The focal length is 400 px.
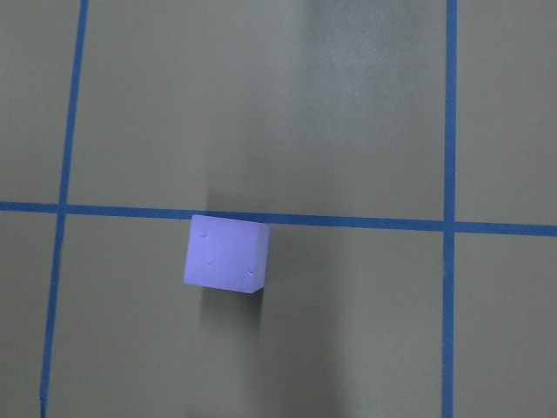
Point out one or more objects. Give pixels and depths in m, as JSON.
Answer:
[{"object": "purple block", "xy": [225, 254], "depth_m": 0.360}]

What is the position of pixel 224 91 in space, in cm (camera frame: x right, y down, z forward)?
(-6.1, -12.9, 44.8)

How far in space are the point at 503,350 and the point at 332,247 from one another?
0.185m

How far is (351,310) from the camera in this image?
1.312 ft

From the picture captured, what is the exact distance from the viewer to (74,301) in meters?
0.444

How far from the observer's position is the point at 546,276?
37.8 centimetres

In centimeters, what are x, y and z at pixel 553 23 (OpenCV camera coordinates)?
(27.8, -18.7, 40.4)

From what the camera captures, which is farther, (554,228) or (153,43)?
(153,43)

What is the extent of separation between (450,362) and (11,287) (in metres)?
0.478

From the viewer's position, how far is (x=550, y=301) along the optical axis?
37.5 centimetres

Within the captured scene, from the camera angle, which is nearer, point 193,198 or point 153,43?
point 193,198

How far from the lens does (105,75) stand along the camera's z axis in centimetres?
47.1

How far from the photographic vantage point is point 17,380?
443mm

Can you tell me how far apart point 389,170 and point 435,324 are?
158mm

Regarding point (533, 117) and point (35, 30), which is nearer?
point (533, 117)

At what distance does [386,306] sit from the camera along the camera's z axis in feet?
1.299

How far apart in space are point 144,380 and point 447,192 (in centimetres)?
36.8

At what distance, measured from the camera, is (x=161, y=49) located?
1.526ft
